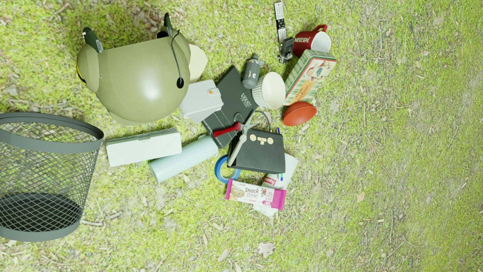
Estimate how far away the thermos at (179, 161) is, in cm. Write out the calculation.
Opposite edges: (151, 172), (214, 142)
True size across the view ≈ 20.6 cm
Size in the image = sqrt((214 - 151)^2 + (172 - 142)^2) = 70 px
Focal length ≈ 350 px
Distance from the camera = focal length * true size / size in the image = 350 * 20.6 / 70 = 103.0 cm
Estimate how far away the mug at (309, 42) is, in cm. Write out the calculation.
Opposite edges: (293, 47), (331, 40)
True size across the view ≈ 12.7 cm
Size in the image = sqrt((331 - 293)^2 + (47 - 40)^2) = 39 px
Distance from the camera = focal length * true size / size in the image = 350 * 12.7 / 39 = 114.0 cm
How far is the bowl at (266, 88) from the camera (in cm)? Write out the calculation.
Opposite edges: (270, 71), (270, 108)
True size across the view ≈ 11.6 cm
Size in the image = 108 - 71 = 37 px
Distance from the camera = focal length * true size / size in the image = 350 * 11.6 / 37 = 109.7 cm
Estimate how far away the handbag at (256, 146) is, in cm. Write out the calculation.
Opposite edges: (228, 151), (284, 151)
True size across the view ≈ 18.2 cm
Size in the image = 284 - 228 = 56 px
Distance from the camera = focal length * true size / size in the image = 350 * 18.2 / 56 = 113.8 cm
